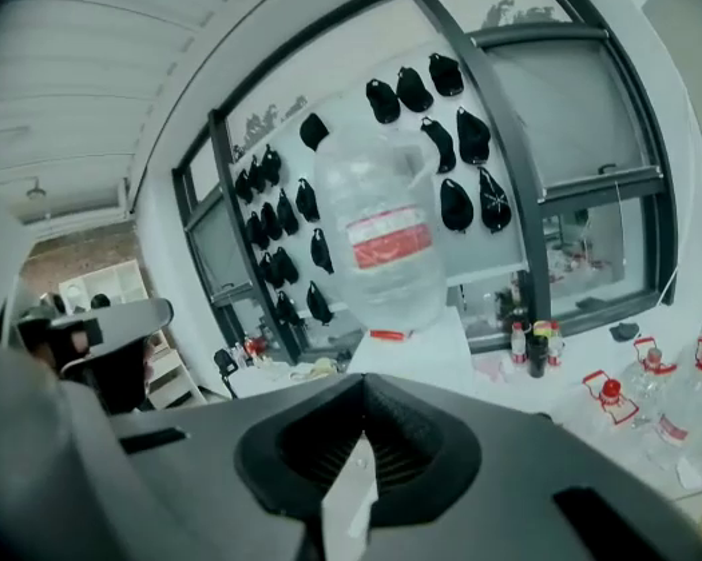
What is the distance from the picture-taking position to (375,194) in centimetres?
37.8

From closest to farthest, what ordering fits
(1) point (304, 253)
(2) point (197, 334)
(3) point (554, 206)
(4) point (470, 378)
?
(4) point (470, 378), (3) point (554, 206), (1) point (304, 253), (2) point (197, 334)

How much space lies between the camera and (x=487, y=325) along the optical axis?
3.328ft

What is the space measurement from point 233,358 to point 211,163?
5.916 ft

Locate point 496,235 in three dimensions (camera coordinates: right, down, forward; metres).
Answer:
(0.673, -0.209, 0.788)

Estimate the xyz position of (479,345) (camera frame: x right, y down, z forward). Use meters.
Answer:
(0.681, 0.353, 0.931)

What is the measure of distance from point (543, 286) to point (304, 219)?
52.35 inches

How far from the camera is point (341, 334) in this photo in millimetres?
1426

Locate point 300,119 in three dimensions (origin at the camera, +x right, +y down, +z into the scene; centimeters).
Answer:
(-32.6, -96.8, 102.1)

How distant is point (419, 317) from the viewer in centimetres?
43.7

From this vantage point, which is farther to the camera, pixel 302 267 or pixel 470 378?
pixel 302 267

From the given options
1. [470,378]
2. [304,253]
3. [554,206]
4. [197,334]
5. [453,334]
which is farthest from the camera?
[197,334]

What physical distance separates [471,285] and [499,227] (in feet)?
1.118

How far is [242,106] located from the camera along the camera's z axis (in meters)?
1.192

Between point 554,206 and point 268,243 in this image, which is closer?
point 554,206

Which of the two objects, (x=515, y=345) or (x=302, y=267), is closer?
(x=515, y=345)

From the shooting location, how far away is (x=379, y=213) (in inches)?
15.16

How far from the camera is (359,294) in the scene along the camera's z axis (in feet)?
1.541

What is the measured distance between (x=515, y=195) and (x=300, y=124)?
122.3cm

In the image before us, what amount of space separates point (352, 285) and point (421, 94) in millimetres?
955

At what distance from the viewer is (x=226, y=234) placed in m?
1.503

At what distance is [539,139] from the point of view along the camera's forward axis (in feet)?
1.740

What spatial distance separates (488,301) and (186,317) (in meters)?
2.521
